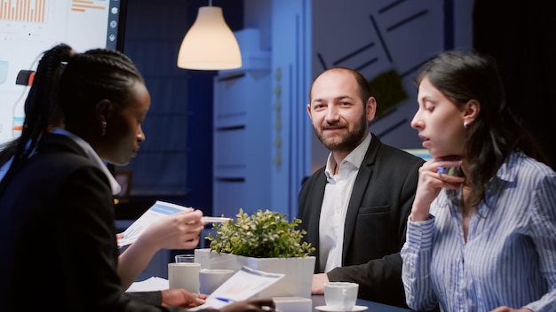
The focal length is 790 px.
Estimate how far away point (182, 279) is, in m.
2.139
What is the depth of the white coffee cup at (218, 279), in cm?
206.6
